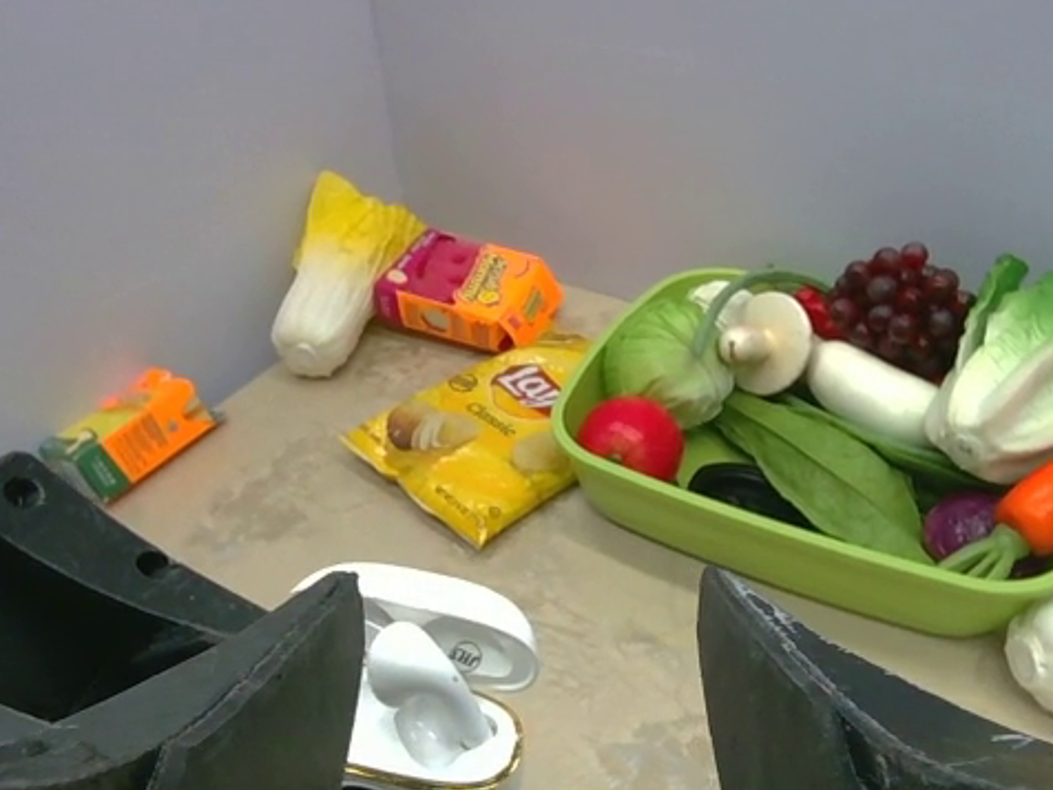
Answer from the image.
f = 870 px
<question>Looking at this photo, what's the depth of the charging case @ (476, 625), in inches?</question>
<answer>6.6 inches.</answer>
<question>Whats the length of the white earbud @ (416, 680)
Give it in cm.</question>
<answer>2.8 centimeters.</answer>
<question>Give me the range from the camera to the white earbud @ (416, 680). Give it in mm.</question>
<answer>160 millimeters.</answer>
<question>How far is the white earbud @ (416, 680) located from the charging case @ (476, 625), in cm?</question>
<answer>1.5 centimeters.</answer>
